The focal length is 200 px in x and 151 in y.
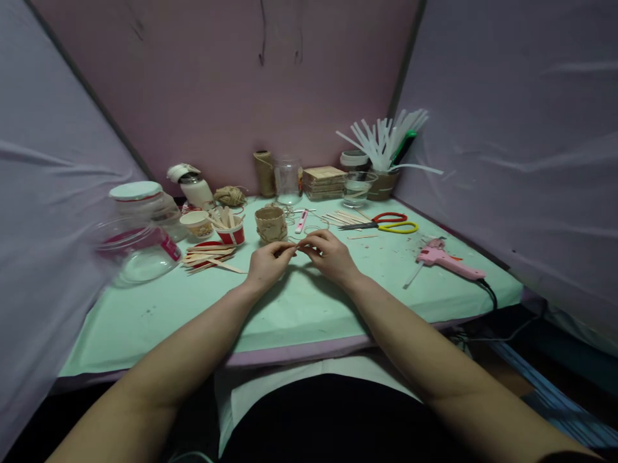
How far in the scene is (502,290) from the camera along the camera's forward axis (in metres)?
0.409

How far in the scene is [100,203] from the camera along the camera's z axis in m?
0.368

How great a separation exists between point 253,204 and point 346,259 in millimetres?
455

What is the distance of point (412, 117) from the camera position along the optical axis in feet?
1.776

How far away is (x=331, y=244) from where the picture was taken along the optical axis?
34.5 centimetres

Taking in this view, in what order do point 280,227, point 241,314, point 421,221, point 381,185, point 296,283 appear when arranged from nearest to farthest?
point 241,314
point 296,283
point 280,227
point 421,221
point 381,185

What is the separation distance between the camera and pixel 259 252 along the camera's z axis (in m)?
0.351

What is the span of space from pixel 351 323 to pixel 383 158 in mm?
569

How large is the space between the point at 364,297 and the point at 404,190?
0.490 meters

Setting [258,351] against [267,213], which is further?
[267,213]

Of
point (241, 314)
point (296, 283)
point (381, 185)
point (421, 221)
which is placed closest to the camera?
point (241, 314)

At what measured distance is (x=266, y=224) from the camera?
422mm

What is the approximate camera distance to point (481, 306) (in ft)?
1.315

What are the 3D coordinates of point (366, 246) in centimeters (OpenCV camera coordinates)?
(13.3, 4.7, 50.0)

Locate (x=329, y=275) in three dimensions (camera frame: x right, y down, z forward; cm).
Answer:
(3.3, 9.9, 34.7)

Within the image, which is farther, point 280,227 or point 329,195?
point 329,195

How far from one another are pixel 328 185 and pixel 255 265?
0.446m

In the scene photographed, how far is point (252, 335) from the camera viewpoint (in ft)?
1.016

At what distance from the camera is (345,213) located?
2.039 feet

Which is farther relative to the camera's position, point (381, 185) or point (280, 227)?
point (381, 185)

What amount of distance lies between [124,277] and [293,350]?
1.317 ft

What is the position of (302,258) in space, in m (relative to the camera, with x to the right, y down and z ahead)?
(-0.016, 0.080, 0.451)

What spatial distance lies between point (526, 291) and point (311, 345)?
1.388 feet
